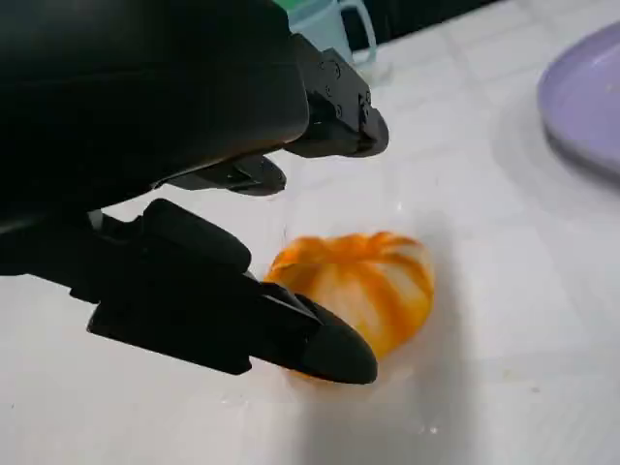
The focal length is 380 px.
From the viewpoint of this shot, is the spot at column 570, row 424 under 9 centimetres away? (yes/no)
no
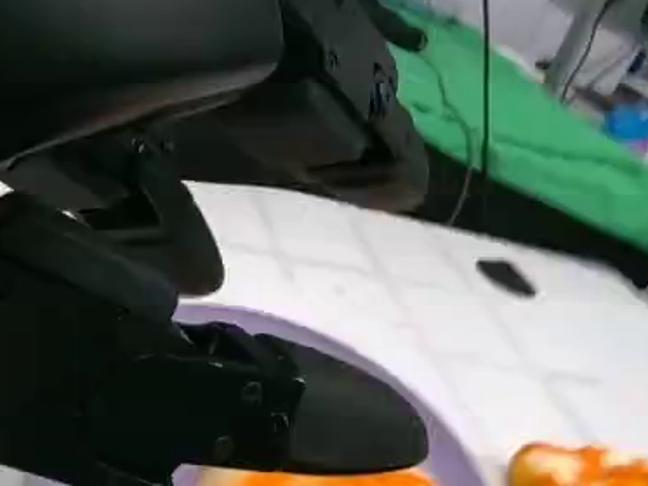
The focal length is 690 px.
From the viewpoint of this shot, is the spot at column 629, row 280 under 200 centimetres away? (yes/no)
yes
